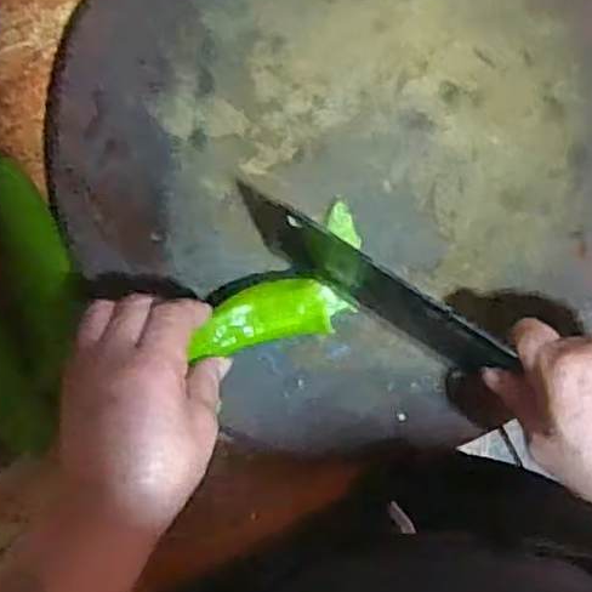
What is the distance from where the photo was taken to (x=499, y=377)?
0.404 m

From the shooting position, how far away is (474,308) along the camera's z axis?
47.6 cm

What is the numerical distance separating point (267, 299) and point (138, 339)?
80 mm

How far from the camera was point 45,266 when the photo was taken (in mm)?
490

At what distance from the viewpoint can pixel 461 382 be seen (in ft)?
1.520

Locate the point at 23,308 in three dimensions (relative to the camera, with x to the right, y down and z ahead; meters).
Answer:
(-0.169, 0.012, 0.489)

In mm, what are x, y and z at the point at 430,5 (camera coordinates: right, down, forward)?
(83, -170, 481)

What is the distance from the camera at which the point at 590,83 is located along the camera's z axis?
1.551ft

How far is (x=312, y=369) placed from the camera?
475mm

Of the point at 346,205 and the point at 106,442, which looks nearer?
the point at 106,442

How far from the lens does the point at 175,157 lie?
1.577 ft

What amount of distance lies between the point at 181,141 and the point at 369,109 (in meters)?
0.115

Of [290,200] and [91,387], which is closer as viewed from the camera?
[91,387]

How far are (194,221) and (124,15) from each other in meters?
0.121

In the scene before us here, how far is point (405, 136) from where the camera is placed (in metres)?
0.474

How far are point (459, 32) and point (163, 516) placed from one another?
33.6 cm

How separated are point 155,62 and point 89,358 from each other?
0.613ft

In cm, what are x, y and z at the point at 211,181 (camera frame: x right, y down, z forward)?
(-4.9, -6.5, 47.7)

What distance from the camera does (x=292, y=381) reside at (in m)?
0.472

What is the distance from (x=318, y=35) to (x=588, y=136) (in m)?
0.176
